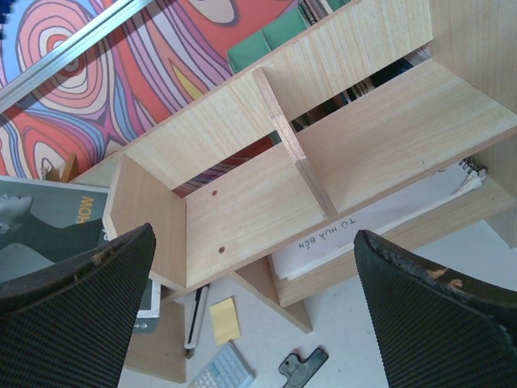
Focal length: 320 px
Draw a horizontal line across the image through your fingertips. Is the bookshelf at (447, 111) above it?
yes

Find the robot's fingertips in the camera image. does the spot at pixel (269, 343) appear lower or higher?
lower

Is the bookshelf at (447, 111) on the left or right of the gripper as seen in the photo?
right

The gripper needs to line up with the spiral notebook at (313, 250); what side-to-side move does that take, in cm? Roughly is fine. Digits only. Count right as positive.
+8

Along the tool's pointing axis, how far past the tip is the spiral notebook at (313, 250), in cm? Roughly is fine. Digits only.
14

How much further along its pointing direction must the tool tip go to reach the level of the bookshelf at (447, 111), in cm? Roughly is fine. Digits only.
20

